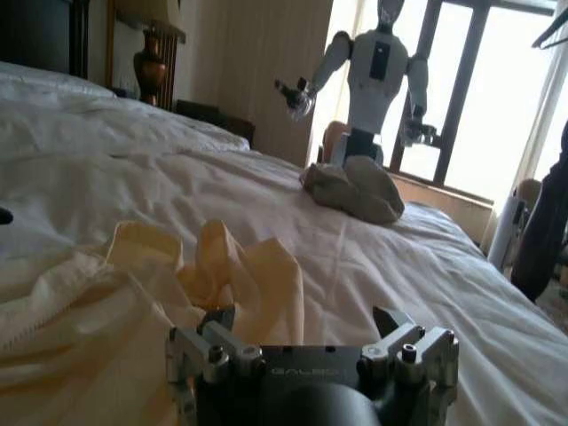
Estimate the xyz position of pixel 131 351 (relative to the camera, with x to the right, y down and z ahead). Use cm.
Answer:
(-11.9, 7.6, 21.8)

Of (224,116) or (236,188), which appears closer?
(236,188)

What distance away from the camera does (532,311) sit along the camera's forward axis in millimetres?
544

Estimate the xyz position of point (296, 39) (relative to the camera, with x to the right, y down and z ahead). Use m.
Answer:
(0.100, -1.469, 3.128)

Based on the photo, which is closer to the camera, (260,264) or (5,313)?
(5,313)

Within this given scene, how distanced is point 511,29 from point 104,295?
4838mm

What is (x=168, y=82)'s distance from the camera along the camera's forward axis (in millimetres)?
2472

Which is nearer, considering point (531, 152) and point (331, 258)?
point (331, 258)

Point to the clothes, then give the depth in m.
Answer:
[231,265], 0.341 m

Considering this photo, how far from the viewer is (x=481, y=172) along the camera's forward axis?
12.746 feet

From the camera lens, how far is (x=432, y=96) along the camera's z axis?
148.45 inches

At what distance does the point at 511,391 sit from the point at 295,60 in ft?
10.438

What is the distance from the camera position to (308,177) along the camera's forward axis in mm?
1022

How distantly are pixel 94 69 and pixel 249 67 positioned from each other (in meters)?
1.750

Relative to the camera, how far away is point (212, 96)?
3235mm

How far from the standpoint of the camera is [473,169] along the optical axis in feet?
12.868

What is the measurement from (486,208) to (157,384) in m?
4.383

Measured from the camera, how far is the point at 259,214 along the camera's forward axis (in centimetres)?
62.5
